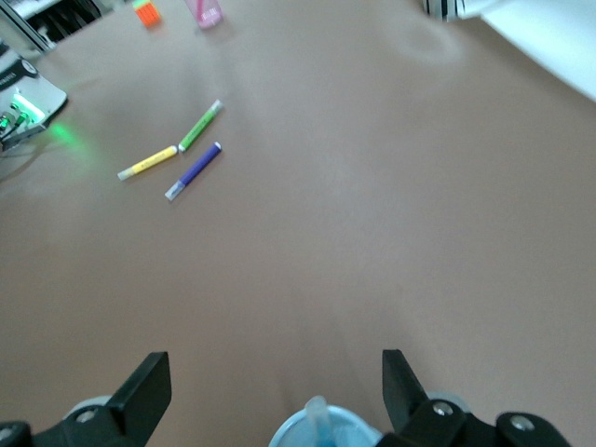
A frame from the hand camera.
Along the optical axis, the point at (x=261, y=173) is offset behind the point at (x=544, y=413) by 29cm.
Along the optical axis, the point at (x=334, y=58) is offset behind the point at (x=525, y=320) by 36cm.
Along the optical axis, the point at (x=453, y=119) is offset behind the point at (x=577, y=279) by 17cm.
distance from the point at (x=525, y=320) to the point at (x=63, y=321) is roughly 61cm
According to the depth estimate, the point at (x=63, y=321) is 55cm from the camera.
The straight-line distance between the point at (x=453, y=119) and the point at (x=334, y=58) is 30cm.
